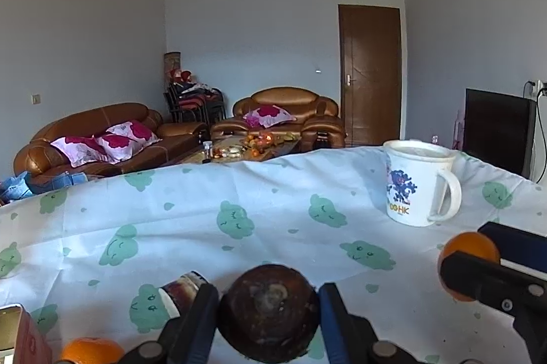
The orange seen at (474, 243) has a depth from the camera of 124 mm.
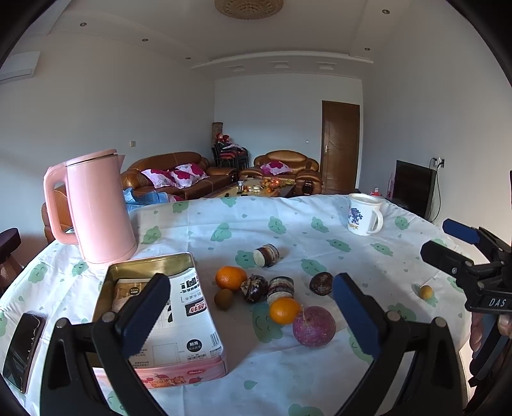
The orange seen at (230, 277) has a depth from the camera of 270 mm.
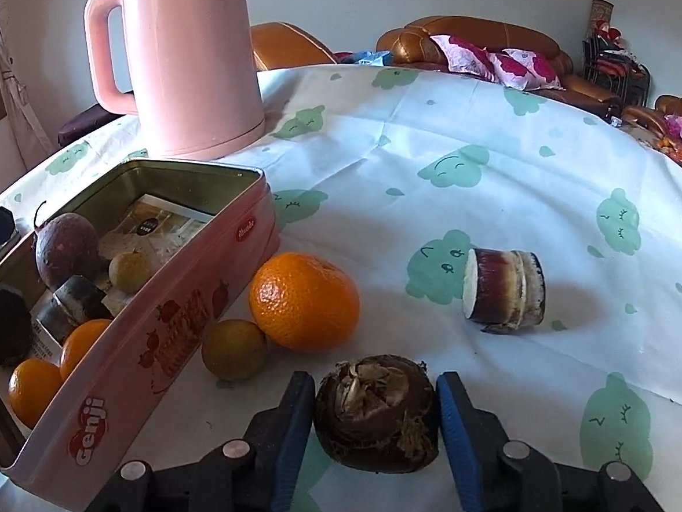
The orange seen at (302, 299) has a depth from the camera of 133 mm.
